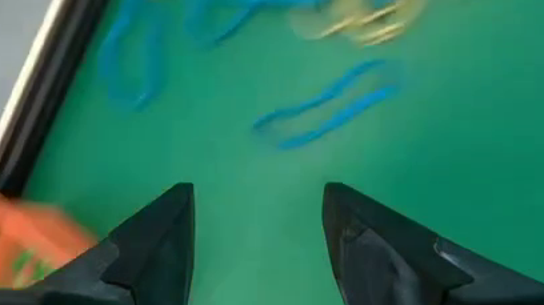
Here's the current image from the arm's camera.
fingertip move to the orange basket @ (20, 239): left: 12 centimeters, down: 8 centimeters, forward: 10 centimeters
